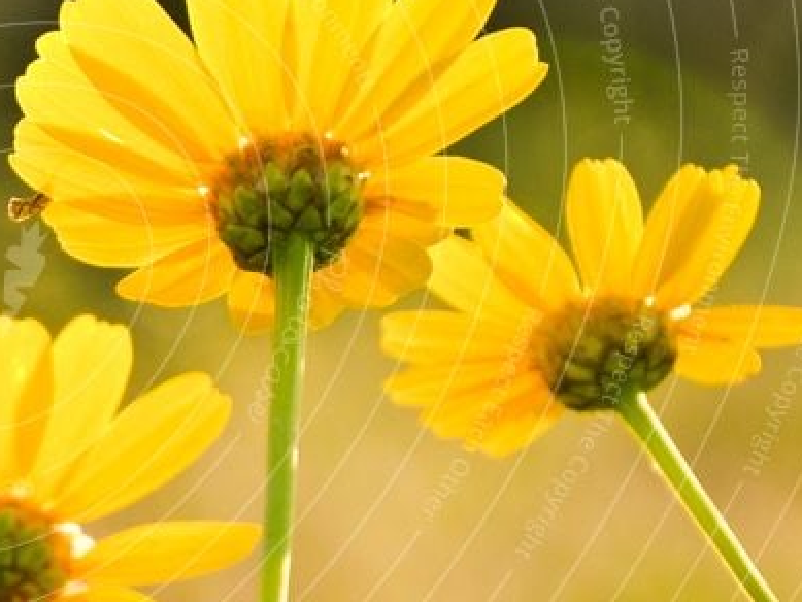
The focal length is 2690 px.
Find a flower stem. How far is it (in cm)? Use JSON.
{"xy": [277, 504], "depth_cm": 19.9}
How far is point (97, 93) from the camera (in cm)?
21.1
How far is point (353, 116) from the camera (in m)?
0.210
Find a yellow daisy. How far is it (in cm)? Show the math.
Pixel: (271, 116)
Endpoints: (15, 170), (543, 67)
Apparent size = √((543 − 15)² + (170 − 67)²) = 538 px
True size ≈ 4.2 cm
Depth = focal length × true size ÷ apparent size = 2690 × 4.2 ÷ 538 = 21.0 cm
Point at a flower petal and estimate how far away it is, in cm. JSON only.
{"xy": [242, 15], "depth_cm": 21.1}
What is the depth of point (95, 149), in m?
0.212
